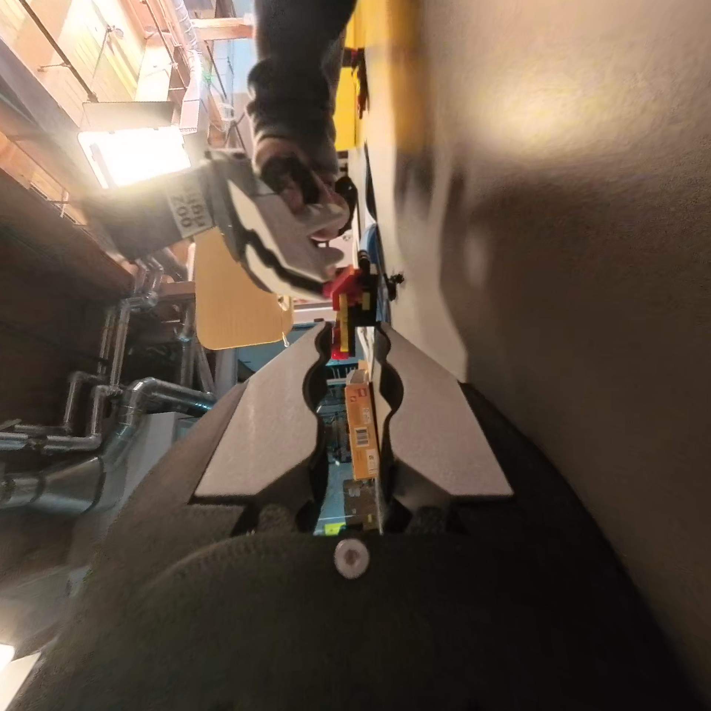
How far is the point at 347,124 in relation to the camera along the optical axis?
49.7cm

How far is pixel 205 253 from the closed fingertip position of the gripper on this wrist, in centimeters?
66.5

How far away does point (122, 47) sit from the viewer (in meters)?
3.870

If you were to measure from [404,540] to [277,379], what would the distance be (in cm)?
6.1

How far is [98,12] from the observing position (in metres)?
3.525

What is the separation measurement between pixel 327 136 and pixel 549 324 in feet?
0.803

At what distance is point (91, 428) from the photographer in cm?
240.8

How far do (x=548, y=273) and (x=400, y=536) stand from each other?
0.211 feet

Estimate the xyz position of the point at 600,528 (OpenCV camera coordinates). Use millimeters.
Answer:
(48, 34, 58)

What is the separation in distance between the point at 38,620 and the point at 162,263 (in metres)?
2.957

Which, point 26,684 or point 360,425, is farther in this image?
point 26,684

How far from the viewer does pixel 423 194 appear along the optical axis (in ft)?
0.513

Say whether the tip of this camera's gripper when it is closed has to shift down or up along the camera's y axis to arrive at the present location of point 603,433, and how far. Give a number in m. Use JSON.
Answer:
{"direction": "down", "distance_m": 0.030}

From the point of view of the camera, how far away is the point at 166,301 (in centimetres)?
326.9

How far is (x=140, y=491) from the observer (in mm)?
64

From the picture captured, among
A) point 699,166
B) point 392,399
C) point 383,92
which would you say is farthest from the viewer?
point 383,92

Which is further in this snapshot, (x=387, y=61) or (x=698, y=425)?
(x=387, y=61)

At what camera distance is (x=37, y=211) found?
222.7 cm

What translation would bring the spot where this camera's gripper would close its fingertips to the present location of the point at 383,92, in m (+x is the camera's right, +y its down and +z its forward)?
(0.022, -0.201, 0.093)

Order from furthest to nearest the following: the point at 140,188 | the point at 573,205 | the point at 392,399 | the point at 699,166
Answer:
the point at 140,188
the point at 392,399
the point at 573,205
the point at 699,166

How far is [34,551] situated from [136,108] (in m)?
3.079

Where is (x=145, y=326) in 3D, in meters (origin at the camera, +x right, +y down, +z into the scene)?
(-2.374, -0.328, 3.370)

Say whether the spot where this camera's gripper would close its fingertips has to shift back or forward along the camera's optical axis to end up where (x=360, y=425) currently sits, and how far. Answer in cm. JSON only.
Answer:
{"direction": "forward", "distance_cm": 36.6}

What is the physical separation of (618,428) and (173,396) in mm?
3580

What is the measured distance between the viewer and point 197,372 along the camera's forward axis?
149.47 inches

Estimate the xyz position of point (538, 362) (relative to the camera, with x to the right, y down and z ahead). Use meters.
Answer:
(0.045, 0.002, 0.073)

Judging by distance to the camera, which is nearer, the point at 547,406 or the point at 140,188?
the point at 547,406
